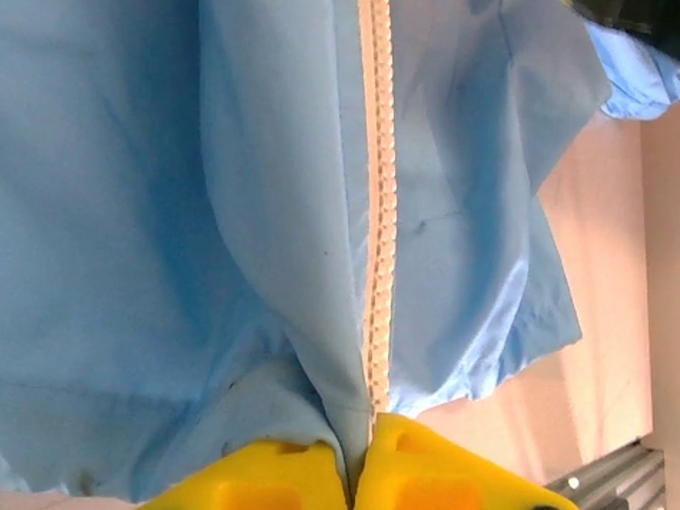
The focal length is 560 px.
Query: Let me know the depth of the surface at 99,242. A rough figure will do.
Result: It's roughly 162mm from the lens.
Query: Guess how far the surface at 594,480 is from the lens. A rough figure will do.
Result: 514mm, roughly.
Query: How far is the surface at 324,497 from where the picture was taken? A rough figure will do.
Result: Its depth is about 68mm.
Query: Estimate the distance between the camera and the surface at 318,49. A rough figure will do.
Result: Somewhere near 97mm.
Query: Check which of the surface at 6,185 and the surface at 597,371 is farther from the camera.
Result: The surface at 597,371, I'd say.
